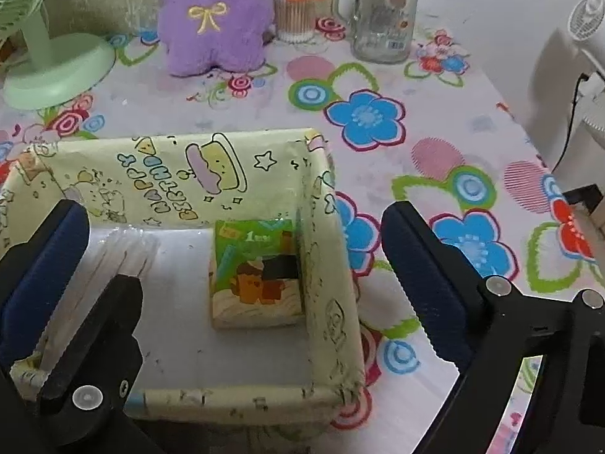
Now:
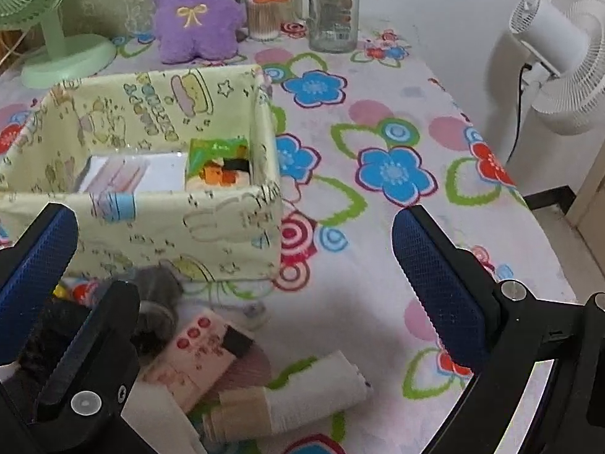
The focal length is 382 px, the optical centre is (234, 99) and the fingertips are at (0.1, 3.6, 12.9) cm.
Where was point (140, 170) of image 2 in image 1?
[149, 257]
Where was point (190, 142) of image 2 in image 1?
[214, 224]
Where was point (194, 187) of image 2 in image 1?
[224, 308]
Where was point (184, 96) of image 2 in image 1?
[206, 170]
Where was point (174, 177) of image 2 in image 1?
[194, 265]
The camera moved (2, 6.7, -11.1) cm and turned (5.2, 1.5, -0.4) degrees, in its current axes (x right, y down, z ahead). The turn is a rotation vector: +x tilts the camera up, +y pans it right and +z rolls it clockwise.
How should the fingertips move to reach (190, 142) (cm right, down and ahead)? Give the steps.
Match in image 1: (214, 224)
Lens distortion: small
Without the rotation = (214, 224) rotated by (-5.2, -1.5, 0.4) degrees = (202, 264)
Shift in y = 264 - 142 = 122 px
Pixels from centre = 264 - 99 = 165 px
Depth = (focal length × move down - pixels from centre × move ahead) / shift = (382 × 6.7 - 165 × (-11.1)) / 122 = (2559.4 - (-1831.5)) / 122 = 4390.9 / 122 = 36.0 cm
Right of the camera = (x - centre x) × depth / focal length = (190 - 234) × 36.0 / 382 = -4.1 cm
Down from the camera = (y - centre y) × depth / focal length = (142 - 99) × 36.0 / 382 = 4.1 cm
Offset = (right, down, depth) - fingertips = (-4.1, 4.1, 36.0) - (0.1, 3.6, 12.9) = (-4.2, 0.5, 23.1) cm
Would the fingertips close on that exact spot? no
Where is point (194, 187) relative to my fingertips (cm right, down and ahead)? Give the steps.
Match in image 1: (224, 308)
Lens distortion: too large to triangulate
Depth by eye ≈ 29.4 cm
Right of the camera = (x - centre x) × depth / focal length = (194 - 234) × 29.4 / 382 = -3.1 cm
Down from the camera = (y - centre y) × depth / focal length = (187 - 99) × 29.4 / 382 = 6.8 cm
Offset = (right, down, depth) - fingertips = (-3.1, 6.8, 29.4) - (0.1, 3.6, 12.9) = (-3.2, 3.2, 16.5) cm
Would the fingertips close on that exact spot? no
